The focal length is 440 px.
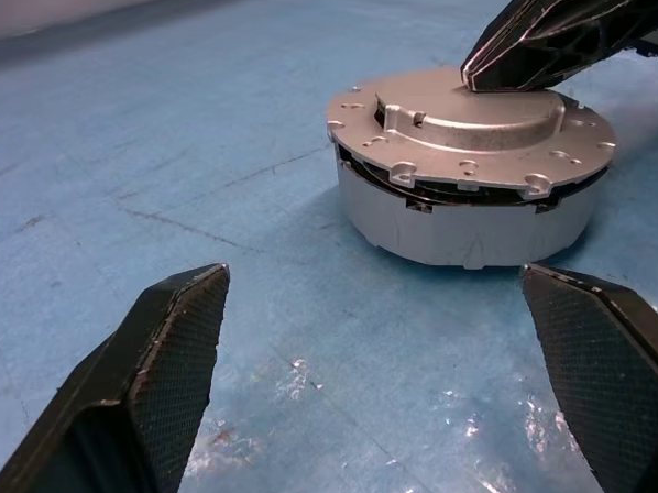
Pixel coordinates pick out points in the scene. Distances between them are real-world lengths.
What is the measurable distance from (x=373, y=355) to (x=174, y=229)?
10.0 centimetres

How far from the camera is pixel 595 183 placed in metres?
0.125

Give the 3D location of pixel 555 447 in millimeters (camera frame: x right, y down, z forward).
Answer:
(53, 47, 100)

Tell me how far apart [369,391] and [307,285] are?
1.71 inches

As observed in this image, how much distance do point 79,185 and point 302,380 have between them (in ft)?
0.526

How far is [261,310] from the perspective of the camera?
0.460 feet

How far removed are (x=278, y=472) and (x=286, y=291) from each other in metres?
0.058

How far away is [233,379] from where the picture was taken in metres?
0.123

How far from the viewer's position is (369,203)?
0.447ft

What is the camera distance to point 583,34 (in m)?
0.129

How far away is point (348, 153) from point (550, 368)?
8.5 cm

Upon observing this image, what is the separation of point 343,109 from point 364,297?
0.068 metres

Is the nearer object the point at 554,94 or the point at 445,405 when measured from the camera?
the point at 445,405

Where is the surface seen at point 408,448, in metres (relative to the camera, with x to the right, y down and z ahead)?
(0.019, 0.048, 0.104)

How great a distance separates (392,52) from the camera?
298 millimetres

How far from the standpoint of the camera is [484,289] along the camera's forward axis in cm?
13.7

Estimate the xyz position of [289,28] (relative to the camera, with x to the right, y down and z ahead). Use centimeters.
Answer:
(-3.3, -18.8, 37.0)

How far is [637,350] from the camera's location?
0.062 metres

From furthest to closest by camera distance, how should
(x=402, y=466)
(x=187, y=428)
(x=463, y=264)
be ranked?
(x=463, y=264) → (x=402, y=466) → (x=187, y=428)

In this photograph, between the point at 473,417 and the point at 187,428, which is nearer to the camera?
the point at 187,428

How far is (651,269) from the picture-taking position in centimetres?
13.5

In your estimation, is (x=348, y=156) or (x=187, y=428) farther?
(x=348, y=156)

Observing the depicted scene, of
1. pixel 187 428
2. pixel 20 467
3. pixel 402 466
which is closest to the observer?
pixel 20 467
